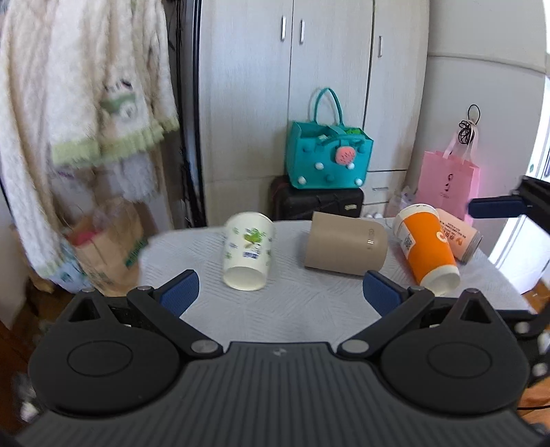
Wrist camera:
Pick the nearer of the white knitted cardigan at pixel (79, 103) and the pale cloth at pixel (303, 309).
The pale cloth.
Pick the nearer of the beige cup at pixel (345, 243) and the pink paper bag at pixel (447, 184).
The beige cup.
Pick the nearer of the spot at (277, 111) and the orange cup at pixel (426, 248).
The orange cup at pixel (426, 248).
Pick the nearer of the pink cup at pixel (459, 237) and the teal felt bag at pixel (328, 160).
The pink cup.
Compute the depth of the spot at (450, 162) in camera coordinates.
866 mm.
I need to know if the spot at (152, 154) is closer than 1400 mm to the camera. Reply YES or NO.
YES.
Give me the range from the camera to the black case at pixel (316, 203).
899 mm.
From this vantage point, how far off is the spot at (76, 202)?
959 mm.
